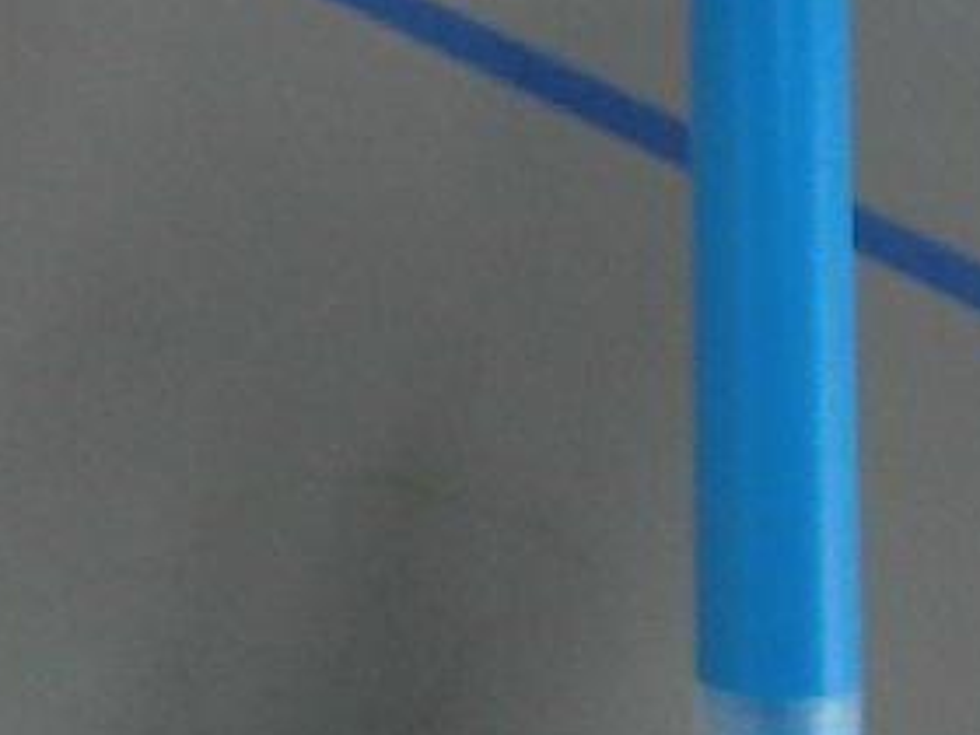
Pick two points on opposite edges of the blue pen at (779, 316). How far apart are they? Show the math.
True span ≈ 1.4 cm
Edges: (697, 317), (851, 316)
Apparent span = √((851 - 697)² + (317 - 316)²) = 154 px
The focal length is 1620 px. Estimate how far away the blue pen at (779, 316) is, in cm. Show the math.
Distance = focal length × true span / apparent span = 1620 × 1.4 / 154 = 14.7 cm
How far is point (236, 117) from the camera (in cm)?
35.6
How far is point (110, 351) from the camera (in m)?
0.351
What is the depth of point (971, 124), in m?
0.360
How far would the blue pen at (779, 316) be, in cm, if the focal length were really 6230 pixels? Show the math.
Distance = focal length × true span / apparent span = 6230 × 1.4 / 154 = 56.6 cm
